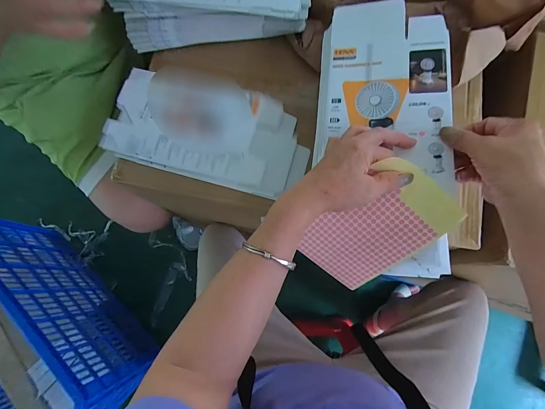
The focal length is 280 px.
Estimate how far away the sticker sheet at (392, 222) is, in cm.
33.1
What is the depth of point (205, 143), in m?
0.439
